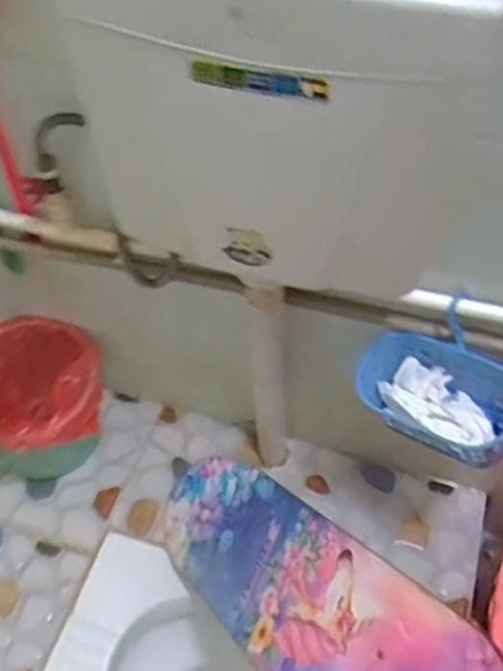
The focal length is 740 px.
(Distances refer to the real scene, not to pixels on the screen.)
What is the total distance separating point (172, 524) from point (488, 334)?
0.61 metres

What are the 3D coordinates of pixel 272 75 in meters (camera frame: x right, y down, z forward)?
(0.017, -0.210, 0.584)

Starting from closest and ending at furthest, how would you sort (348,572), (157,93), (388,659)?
(157,93) → (388,659) → (348,572)

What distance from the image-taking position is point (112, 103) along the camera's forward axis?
66.9cm

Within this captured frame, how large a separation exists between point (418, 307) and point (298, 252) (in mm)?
222

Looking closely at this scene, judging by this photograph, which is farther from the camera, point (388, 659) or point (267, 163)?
point (388, 659)

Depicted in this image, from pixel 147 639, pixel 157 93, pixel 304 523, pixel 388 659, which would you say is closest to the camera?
pixel 157 93

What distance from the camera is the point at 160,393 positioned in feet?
4.38

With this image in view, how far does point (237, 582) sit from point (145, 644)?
0.34 meters

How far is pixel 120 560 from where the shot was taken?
1221 millimetres

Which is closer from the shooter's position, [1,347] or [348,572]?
[348,572]

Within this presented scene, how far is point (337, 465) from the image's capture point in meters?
1.29

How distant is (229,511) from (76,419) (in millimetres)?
276

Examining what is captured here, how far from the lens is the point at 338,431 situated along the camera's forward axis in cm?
127.9

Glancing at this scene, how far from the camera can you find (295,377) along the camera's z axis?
1214 mm

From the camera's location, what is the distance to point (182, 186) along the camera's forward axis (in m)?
0.73

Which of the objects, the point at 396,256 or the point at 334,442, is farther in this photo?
the point at 334,442

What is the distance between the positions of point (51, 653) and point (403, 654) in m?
0.62

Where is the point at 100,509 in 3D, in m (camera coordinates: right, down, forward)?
(-0.253, 0.292, 1.268)

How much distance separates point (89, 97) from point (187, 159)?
107mm

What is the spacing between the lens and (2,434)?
45.92 inches

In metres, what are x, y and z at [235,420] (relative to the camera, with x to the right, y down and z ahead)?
(-0.028, 0.149, 1.325)

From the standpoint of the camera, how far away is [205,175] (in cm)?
70.7
